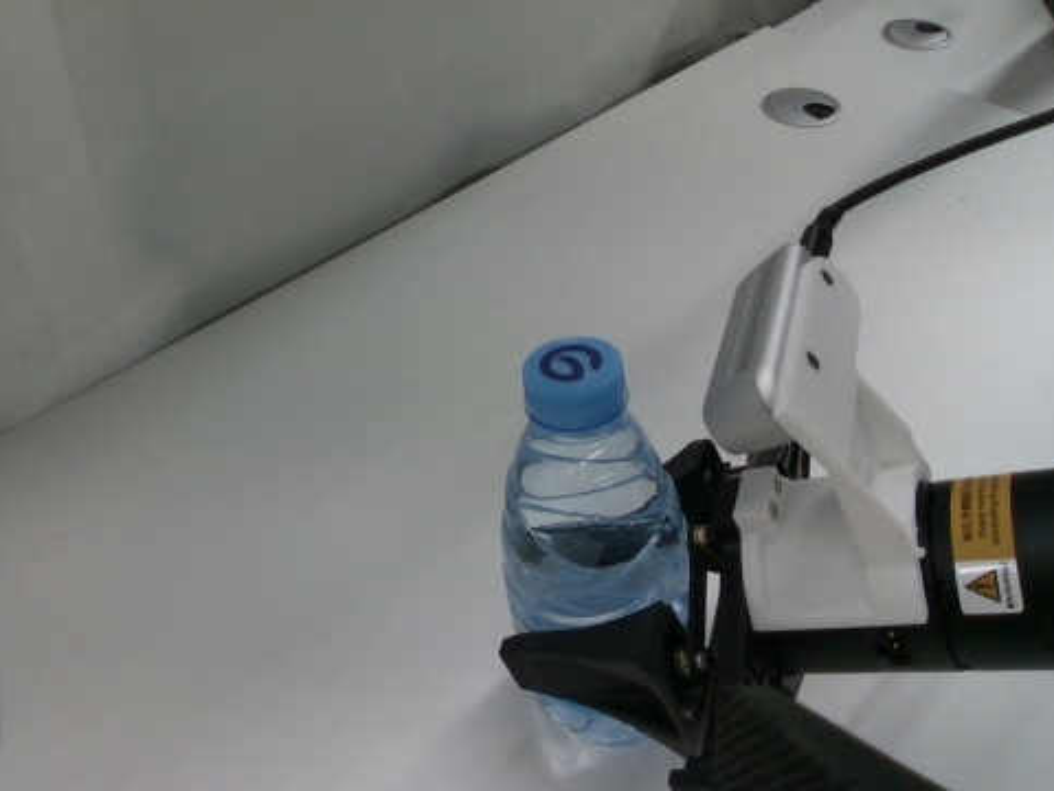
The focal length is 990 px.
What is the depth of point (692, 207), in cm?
64.3
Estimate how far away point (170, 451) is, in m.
0.533
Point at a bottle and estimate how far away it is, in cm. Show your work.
Position in the image: (591, 517)
Endpoints: (585, 338), (598, 623)
Size in pixels = √((598 − 585)² + (623 − 338)²) = 285 px
True size ≈ 9.3 cm
Distance from the camera = focal length × true size / size in pixels = 990 × 9.3 / 285 = 32.3 cm
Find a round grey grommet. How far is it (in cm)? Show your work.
Position in the image: (795, 106)
Endpoints: (763, 107), (839, 107)
Size in pixels = 839 − 763 = 76 px
True size ≈ 5.4 cm
Distance from the camera = focal length × true size / size in pixels = 990 × 5.4 / 76 = 70.3 cm
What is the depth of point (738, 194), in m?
0.648
